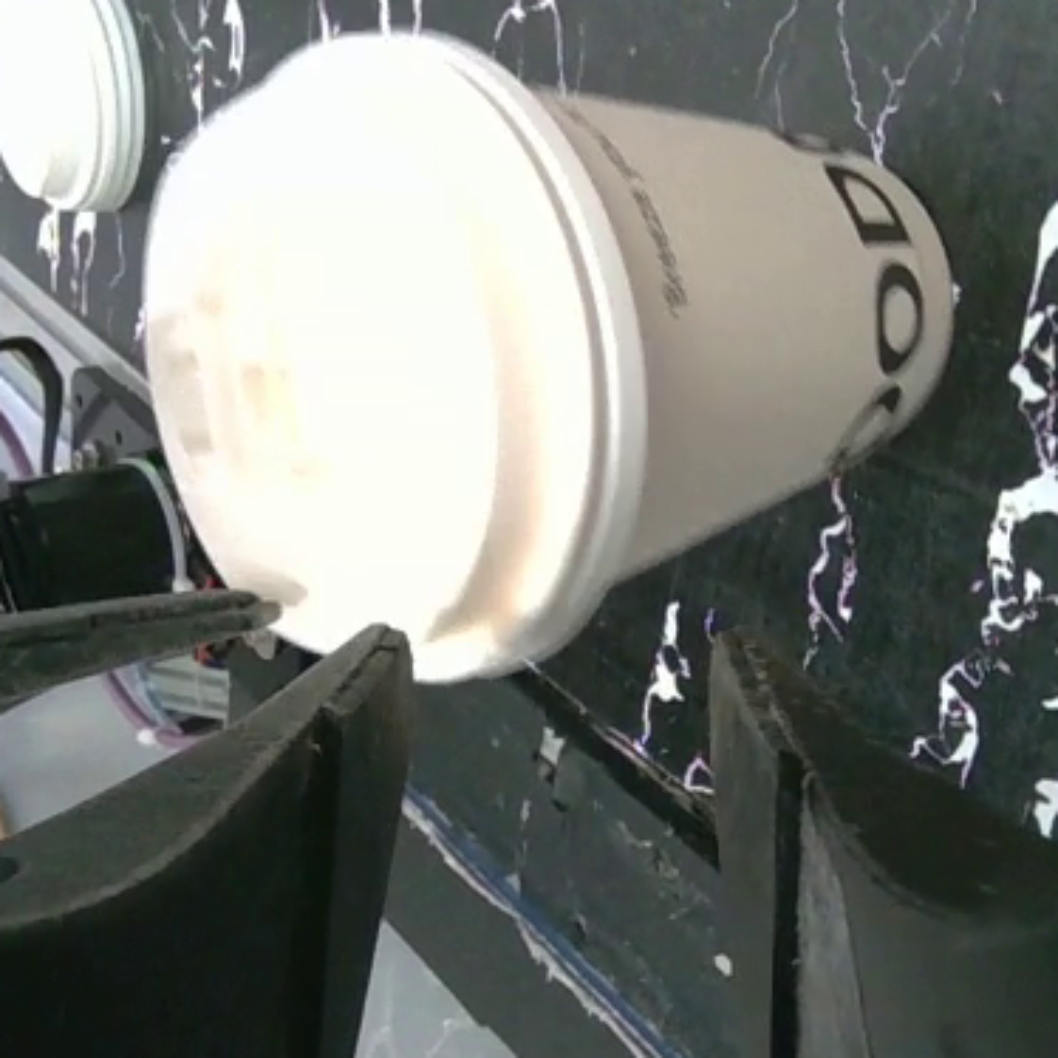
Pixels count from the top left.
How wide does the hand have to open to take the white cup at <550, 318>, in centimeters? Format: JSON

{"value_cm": 11}

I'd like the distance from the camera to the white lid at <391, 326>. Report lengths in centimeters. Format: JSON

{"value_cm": 15}

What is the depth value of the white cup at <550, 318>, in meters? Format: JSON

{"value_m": 0.14}

